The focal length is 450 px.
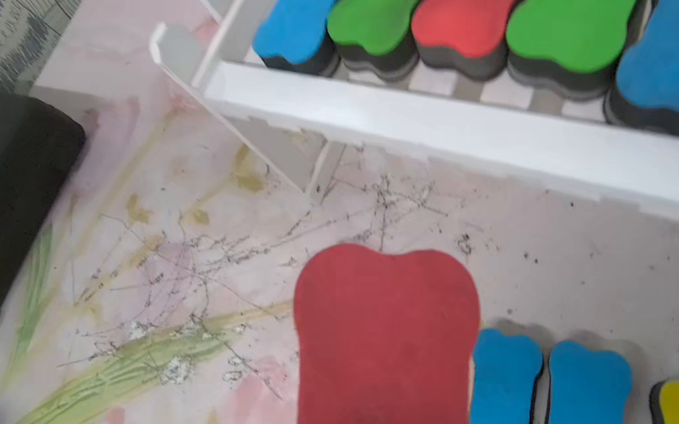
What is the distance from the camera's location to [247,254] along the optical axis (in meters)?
0.359

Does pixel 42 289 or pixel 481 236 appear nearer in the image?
pixel 481 236

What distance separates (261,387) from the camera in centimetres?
31.7

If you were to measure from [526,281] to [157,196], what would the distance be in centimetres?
31.5

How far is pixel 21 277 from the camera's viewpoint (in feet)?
1.466

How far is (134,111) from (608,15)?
1.435 ft

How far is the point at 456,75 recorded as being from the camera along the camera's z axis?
0.183 m

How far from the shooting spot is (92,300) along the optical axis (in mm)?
404

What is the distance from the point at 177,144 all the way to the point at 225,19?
0.224m

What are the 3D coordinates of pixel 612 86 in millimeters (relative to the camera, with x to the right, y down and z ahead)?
(93, -40, 145)

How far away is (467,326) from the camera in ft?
0.302

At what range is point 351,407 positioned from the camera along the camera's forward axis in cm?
8.7

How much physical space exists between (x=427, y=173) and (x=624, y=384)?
0.168 m

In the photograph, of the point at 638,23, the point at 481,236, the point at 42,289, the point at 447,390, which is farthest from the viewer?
the point at 42,289

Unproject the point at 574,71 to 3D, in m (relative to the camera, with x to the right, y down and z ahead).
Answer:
(0.079, -0.044, 0.145)

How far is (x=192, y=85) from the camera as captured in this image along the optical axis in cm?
21.8

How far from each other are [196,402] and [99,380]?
0.094m

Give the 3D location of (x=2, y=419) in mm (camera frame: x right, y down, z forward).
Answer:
(-274, 158, 396)

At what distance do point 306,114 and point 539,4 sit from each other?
99 millimetres

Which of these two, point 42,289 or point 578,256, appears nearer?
point 578,256

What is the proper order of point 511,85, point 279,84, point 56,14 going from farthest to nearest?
point 56,14
point 279,84
point 511,85

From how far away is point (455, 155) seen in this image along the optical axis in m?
0.163

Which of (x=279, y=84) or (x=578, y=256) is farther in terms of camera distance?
(x=578, y=256)
